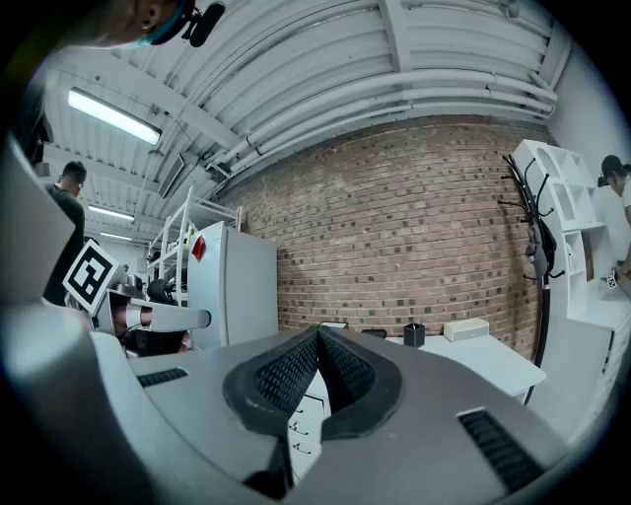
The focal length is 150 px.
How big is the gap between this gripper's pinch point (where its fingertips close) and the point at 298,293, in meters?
1.140

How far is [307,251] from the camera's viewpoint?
1.218 m

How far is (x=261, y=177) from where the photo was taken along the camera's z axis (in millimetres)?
1621

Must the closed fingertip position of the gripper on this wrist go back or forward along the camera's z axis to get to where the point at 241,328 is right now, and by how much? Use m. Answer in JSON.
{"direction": "forward", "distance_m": 0.720}

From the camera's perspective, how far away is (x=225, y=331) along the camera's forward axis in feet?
2.381

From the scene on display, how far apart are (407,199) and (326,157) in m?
0.840

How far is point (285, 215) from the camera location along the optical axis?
1.367 metres

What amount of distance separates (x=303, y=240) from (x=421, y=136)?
1383 millimetres

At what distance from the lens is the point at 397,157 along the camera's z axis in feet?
3.271

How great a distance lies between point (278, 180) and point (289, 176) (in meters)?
0.143

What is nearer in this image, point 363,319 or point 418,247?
point 418,247

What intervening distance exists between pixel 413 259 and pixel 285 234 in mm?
1057

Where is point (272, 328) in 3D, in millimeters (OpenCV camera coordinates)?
(-367, 606, 1089)

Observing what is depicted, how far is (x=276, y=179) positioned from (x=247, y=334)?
4.919ft

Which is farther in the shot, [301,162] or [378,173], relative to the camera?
[301,162]

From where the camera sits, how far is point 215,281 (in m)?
0.755

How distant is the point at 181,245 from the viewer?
3.162 feet

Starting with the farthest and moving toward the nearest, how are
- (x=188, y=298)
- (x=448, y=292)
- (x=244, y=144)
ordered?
(x=244, y=144)
(x=188, y=298)
(x=448, y=292)

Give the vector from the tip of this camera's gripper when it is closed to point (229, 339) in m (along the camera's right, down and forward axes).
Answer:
(-0.524, 0.462, 0.628)

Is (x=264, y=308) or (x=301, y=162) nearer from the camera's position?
(x=264, y=308)

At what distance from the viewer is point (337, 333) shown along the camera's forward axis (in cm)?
10.0

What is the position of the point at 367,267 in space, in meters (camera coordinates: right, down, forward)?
(0.340, 0.101, 1.005)

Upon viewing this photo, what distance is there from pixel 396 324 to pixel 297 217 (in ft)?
3.791

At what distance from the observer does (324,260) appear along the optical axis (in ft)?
3.747

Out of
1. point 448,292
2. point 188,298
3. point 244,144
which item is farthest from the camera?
point 244,144

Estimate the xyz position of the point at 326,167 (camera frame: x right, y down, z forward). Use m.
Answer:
(0.077, -0.792, 1.256)

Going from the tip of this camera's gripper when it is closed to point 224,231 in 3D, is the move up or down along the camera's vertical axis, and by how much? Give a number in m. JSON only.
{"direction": "up", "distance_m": 0.186}
